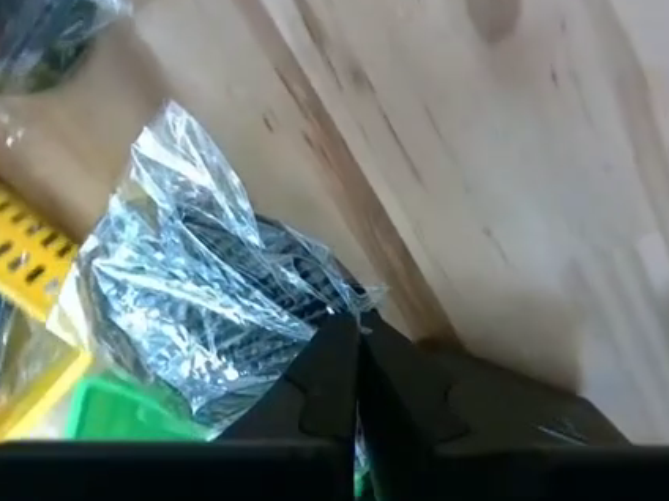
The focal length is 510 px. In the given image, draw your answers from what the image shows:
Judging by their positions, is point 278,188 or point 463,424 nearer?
point 463,424

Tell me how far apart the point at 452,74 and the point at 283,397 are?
14.5cm

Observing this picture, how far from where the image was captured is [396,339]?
9.2 cm

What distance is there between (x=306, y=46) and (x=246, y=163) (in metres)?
0.049

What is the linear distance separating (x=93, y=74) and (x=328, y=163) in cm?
9.4

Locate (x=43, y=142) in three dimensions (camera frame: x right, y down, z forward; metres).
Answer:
(-0.117, -0.043, 0.200)

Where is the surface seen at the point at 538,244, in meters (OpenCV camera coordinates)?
(0.081, -0.002, 0.205)

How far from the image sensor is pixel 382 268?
21.5 cm

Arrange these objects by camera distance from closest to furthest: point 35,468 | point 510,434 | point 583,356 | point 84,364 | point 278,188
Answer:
1. point 35,468
2. point 510,434
3. point 84,364
4. point 278,188
5. point 583,356

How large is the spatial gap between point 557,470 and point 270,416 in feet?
0.120

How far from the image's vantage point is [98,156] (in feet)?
0.661

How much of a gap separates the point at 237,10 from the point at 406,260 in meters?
0.114

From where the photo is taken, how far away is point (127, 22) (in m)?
0.178

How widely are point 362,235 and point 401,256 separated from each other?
0.061 feet

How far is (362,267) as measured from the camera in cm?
21.6

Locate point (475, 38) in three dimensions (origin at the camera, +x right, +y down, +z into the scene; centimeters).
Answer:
(4.7, -7.1, 17.4)

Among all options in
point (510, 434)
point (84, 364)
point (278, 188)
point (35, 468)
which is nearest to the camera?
point (35, 468)

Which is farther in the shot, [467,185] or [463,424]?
[467,185]

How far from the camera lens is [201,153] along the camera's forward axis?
11.5cm

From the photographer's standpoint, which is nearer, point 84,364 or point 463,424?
point 463,424

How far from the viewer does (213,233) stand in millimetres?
114

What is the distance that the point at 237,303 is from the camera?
0.373 ft

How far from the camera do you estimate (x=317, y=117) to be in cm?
18.9
